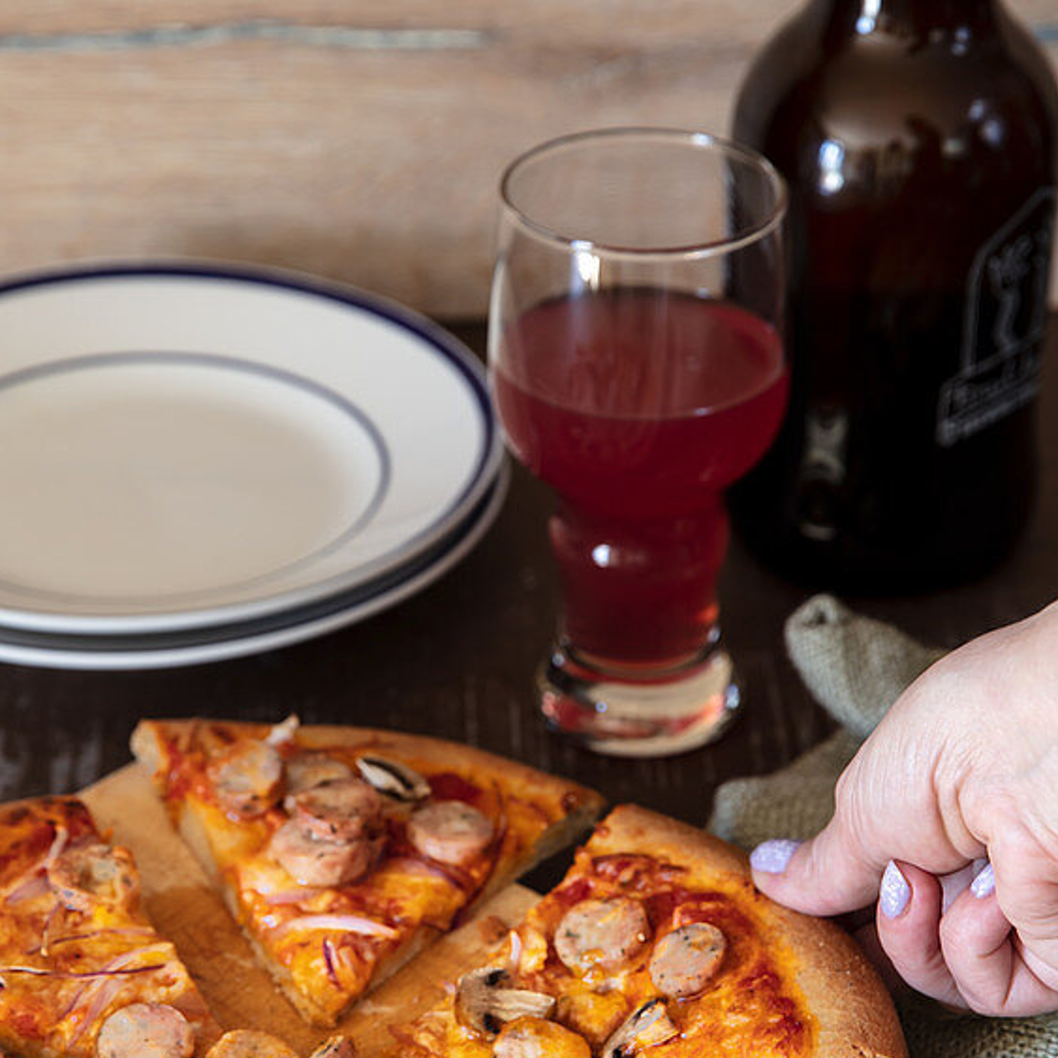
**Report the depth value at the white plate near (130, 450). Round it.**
0.98 metres

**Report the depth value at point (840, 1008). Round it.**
0.72 metres

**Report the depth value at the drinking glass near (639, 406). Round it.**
0.81 metres

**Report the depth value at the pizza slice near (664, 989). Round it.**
0.73 metres

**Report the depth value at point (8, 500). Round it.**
0.95 metres

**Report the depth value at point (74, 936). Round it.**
0.76 metres

